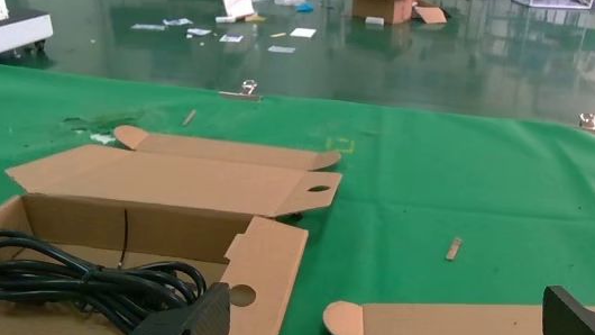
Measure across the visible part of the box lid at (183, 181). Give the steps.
Real size ≈ 32.9 cm
Edge pixels: (21, 165), (334, 196)
Apparent size = √((334 - 21)² + (196 - 165)²) = 315 px
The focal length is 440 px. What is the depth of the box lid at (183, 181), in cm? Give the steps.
Depth = focal length × real size / apparent size = 440 × 32.9 / 315 = 46.0 cm
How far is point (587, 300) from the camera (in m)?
0.395
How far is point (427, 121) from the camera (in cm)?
71.5
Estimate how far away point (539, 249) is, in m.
0.456
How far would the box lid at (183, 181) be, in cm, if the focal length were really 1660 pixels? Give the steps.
Depth = focal length × real size / apparent size = 1660 × 32.9 / 315 = 173.4 cm
